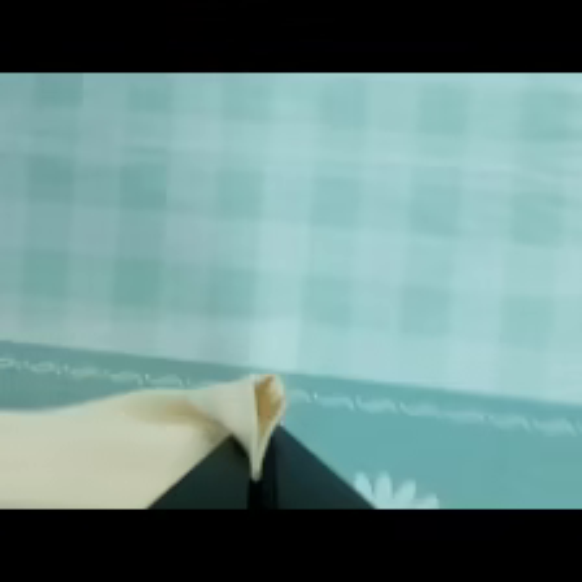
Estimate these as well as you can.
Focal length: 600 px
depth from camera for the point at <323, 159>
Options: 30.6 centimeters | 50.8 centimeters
50.8 centimeters
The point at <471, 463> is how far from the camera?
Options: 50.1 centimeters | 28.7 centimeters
50.1 centimeters
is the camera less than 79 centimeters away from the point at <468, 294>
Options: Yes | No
Yes
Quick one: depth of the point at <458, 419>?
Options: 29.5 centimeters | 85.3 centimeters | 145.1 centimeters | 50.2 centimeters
50.2 centimeters
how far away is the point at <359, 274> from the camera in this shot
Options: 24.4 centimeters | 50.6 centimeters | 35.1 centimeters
50.6 centimeters
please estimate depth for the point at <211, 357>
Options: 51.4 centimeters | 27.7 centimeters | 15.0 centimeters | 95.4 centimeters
51.4 centimeters
